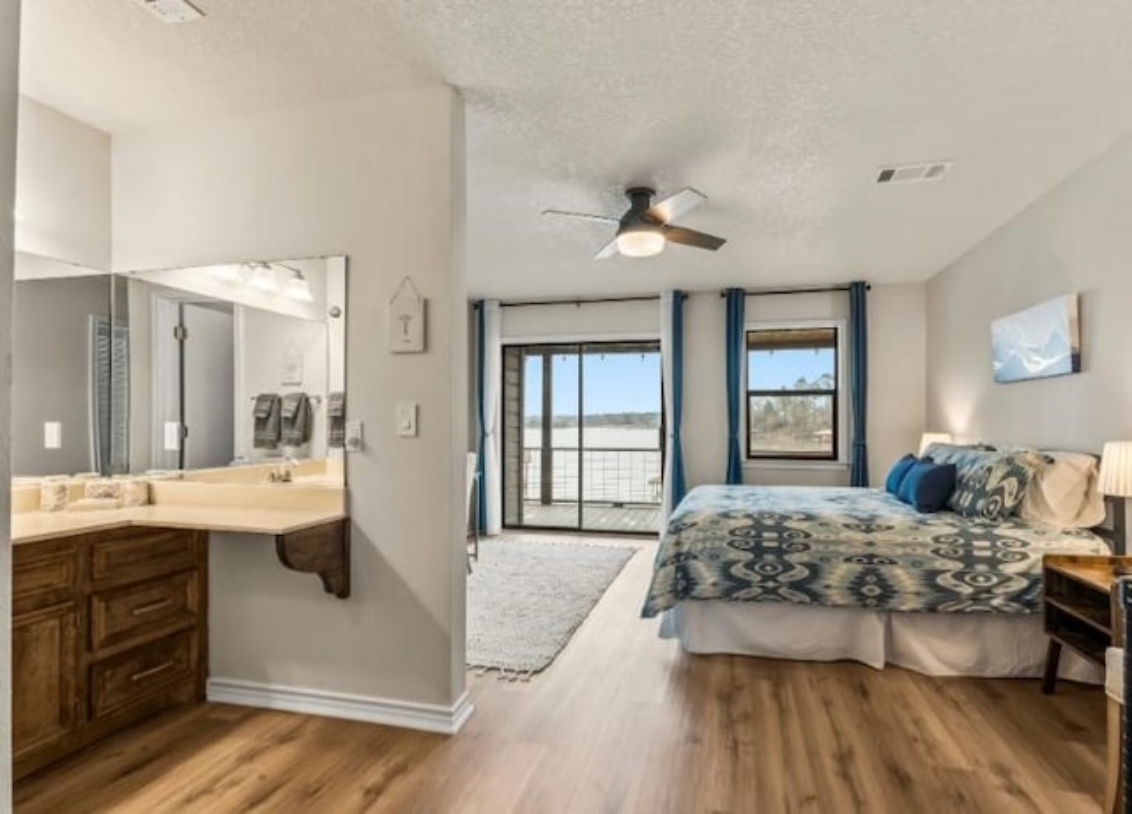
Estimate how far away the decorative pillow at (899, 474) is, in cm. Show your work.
Endpoints: (910, 453), (887, 492)
True size ~ 31.6 cm
Size in pixels = sqrt((910 - 887)**2 + (492 - 453)**2) = 45 px
Focal length ~ 630 px
Depth = focal length * true size / size in pixels = 630 * 31.6 / 45 = 442.4 cm
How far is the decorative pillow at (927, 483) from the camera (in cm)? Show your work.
Endpoints: (899, 486), (955, 486)
True size ~ 31.9 cm
Size in pixels = 955 - 899 = 56 px
Depth = focal length * true size / size in pixels = 630 * 31.9 / 56 = 358.9 cm
